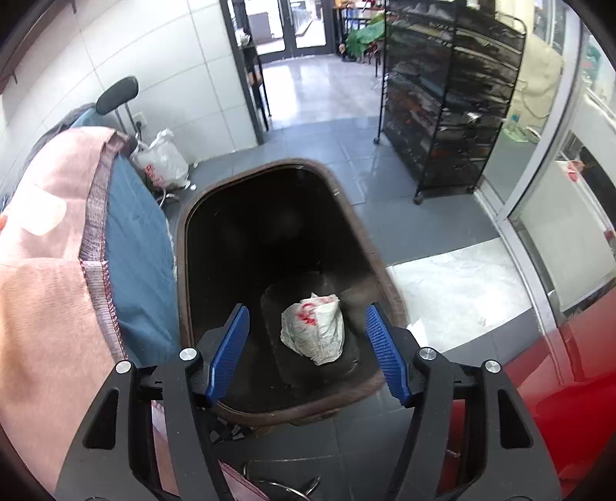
**Question:** What's the camera depth reading for the white plastic bag at pixel (161,162)? Roughly is fine. Write numbers in words.
**Answer:** Thirty-nine inches

**Question:** How far into the scene is the brown-rimmed black bin at pixel (284,165), counting from the camera? Roughly is fine. Write numbers in words.
**Answer:** Twelve inches

**Question:** Which is the far one, the surface at (441,113) or the surface at (287,231)?
**Answer:** The surface at (441,113)

**Question:** How far is the surface at (303,275) from where the picture was taken? Roughly is fine. Write numbers in words.
**Answer:** Twenty-one inches

